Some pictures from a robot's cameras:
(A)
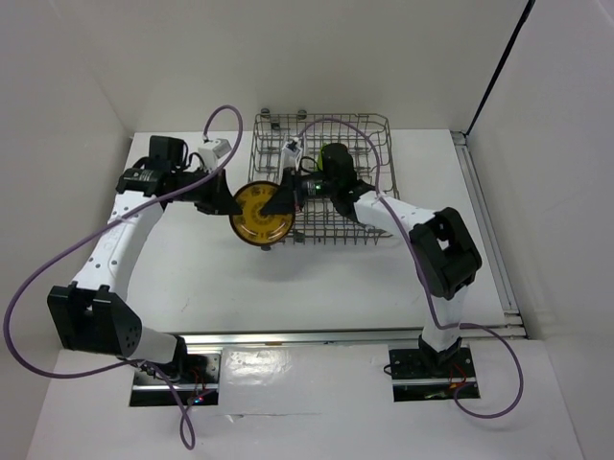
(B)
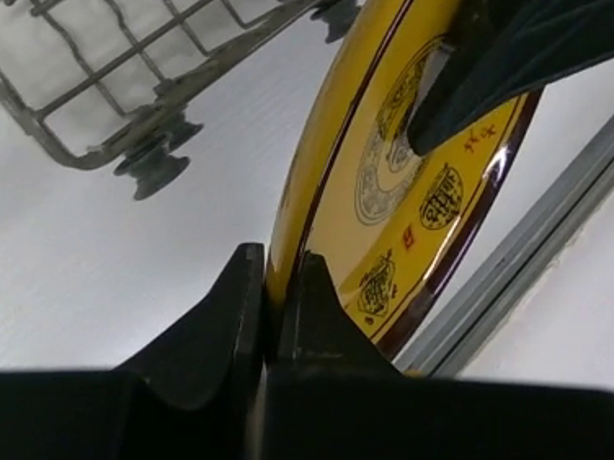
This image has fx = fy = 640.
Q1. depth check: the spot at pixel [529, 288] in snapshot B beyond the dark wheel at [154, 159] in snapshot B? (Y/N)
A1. Y

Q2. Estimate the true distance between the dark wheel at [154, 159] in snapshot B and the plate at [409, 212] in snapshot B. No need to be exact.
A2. 11 cm

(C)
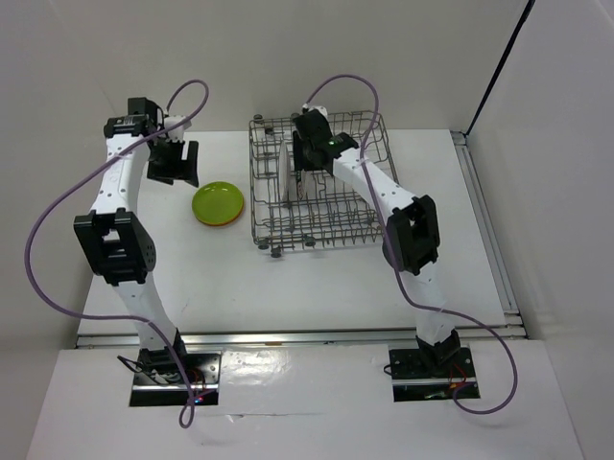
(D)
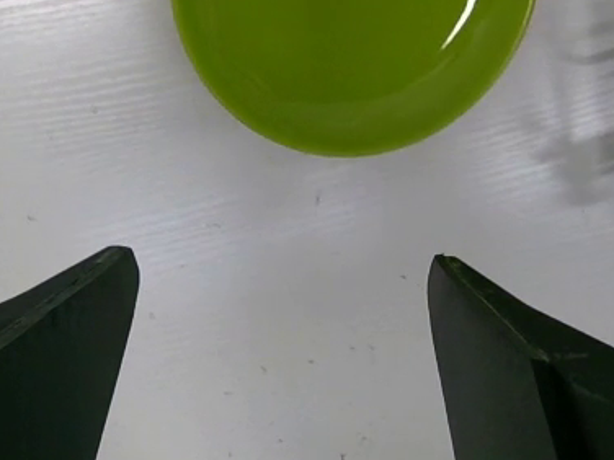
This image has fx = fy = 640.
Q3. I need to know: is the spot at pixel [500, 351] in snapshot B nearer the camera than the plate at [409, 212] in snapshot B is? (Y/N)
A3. N

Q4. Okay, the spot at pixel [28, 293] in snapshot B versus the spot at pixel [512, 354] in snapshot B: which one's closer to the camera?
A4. the spot at pixel [28, 293] in snapshot B

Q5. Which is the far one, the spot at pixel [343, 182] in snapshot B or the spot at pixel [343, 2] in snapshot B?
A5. the spot at pixel [343, 2] in snapshot B

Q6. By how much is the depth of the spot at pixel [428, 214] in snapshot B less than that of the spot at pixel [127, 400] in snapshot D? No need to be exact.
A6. 15 cm

